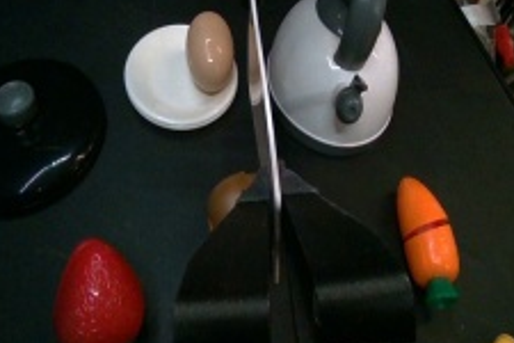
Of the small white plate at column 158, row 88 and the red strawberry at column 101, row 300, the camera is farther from the small white plate.
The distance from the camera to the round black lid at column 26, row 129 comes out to 28 cm.
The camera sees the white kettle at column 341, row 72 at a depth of 30 cm.
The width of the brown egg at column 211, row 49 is 4 cm.
